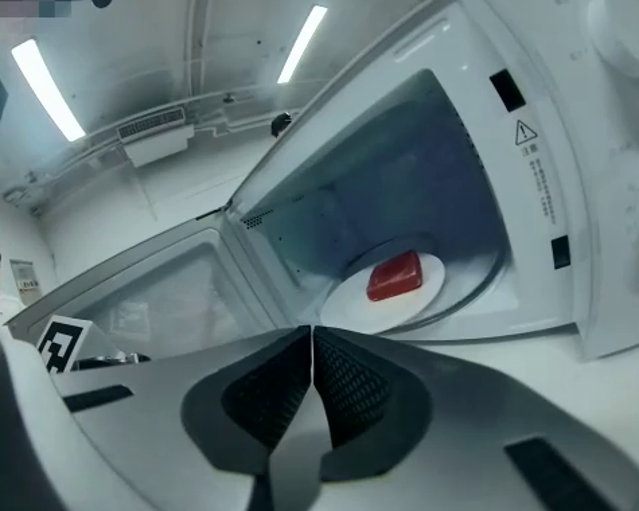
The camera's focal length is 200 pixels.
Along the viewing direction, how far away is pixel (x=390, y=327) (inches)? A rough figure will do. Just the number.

7

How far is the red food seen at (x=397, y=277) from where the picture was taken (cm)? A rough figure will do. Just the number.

21

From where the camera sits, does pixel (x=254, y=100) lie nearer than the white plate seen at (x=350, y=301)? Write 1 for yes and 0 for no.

0

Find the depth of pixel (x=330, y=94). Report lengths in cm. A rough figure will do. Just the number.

12

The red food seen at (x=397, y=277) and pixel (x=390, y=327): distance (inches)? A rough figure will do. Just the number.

2

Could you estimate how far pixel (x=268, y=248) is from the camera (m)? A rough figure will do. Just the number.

0.30

